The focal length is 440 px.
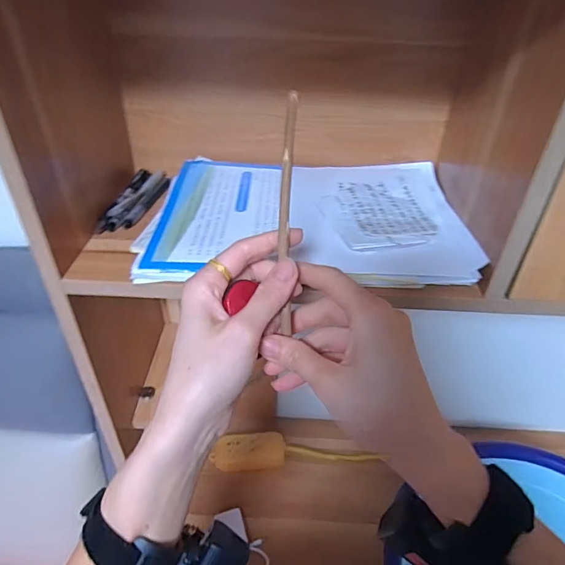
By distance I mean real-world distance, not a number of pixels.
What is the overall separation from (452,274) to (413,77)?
260 mm

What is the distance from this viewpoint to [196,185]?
1.635 feet

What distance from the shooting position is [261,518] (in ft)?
2.429

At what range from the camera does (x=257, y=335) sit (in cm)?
26.5

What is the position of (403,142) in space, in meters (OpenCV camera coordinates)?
(0.147, -0.171, 0.541)

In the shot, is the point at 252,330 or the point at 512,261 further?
the point at 512,261

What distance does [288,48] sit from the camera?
0.494 metres

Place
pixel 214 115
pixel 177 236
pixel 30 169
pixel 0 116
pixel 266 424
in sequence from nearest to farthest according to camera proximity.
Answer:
pixel 0 116, pixel 30 169, pixel 177 236, pixel 214 115, pixel 266 424

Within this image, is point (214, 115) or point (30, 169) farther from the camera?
point (214, 115)

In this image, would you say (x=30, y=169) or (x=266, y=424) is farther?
(x=266, y=424)

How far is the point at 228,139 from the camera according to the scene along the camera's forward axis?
1.782 feet

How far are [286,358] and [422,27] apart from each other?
0.400 m

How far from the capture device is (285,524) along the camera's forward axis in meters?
0.725

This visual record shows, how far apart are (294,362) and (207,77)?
1.208 ft

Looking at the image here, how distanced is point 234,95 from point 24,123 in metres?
0.251

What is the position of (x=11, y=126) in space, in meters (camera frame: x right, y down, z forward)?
(-0.193, -0.111, 0.316)

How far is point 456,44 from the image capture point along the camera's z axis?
47.2 cm

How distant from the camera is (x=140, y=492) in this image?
0.819 ft

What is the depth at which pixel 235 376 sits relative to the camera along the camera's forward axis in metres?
0.255

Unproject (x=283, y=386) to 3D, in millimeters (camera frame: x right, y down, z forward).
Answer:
(1, 72, 306)

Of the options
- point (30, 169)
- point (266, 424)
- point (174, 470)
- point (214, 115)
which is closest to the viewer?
point (174, 470)

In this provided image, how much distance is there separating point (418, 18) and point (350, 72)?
8.6 cm

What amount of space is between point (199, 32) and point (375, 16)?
18.8 centimetres
